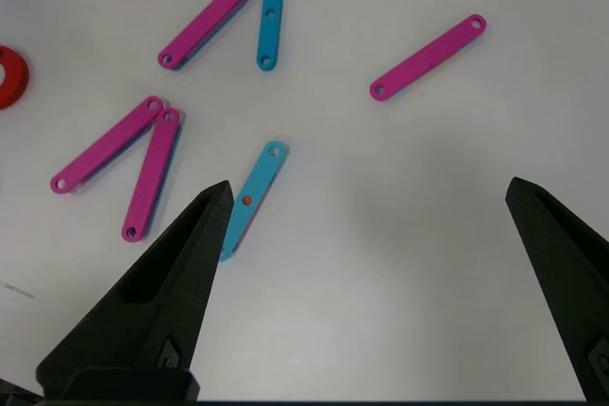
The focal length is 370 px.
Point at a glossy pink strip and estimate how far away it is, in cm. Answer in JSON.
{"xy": [151, 173], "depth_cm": 33.5}
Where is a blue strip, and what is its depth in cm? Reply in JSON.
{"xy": [267, 54], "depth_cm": 35.0}
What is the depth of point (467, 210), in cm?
32.8
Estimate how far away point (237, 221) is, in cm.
32.5
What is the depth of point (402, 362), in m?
0.311
